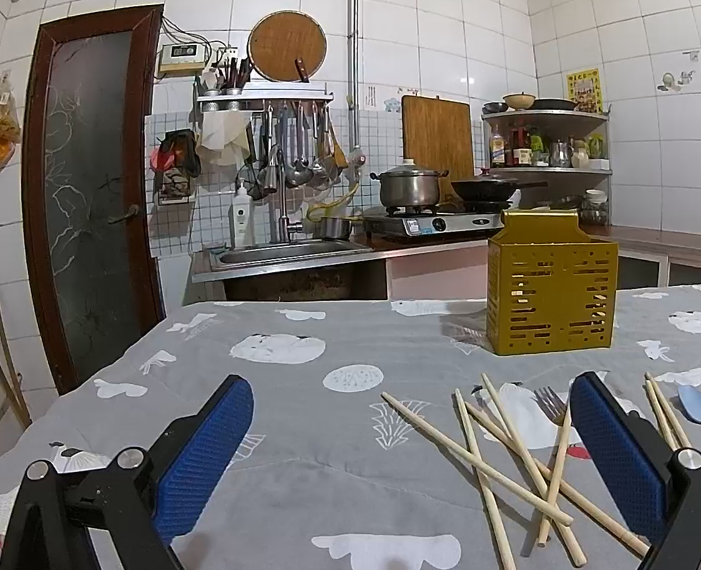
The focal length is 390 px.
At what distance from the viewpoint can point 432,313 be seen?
0.55 metres

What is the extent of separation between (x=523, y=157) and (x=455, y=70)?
0.61m

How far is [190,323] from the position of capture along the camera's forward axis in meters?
0.55

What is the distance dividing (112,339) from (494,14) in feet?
8.96

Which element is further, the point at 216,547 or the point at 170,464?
the point at 216,547

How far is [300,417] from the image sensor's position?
1.026ft

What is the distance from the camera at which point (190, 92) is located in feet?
4.48

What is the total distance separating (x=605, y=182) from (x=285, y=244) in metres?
1.72

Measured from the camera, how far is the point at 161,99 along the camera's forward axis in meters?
1.33

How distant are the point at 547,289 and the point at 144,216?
151.1 cm

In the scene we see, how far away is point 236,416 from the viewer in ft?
0.34

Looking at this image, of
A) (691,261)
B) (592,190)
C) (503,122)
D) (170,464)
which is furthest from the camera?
(503,122)

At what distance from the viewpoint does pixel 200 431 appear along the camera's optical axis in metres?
0.08

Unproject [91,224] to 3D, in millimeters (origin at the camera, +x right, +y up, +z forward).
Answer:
(-1103, 234, 1342)

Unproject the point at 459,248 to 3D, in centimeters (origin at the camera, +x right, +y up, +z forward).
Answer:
(38.1, 12.7, 131.2)

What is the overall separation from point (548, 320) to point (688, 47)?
76.73 inches

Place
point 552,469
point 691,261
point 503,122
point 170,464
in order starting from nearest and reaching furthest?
point 170,464 < point 552,469 < point 691,261 < point 503,122

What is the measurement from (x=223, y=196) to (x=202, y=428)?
1575 millimetres

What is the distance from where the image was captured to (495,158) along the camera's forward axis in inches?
76.94

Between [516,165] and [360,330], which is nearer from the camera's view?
[360,330]

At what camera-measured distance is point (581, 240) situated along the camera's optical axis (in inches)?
16.99

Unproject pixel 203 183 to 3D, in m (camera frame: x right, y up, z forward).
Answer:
(-0.617, 0.406, 1.481)

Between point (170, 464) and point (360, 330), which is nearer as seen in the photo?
point (170, 464)
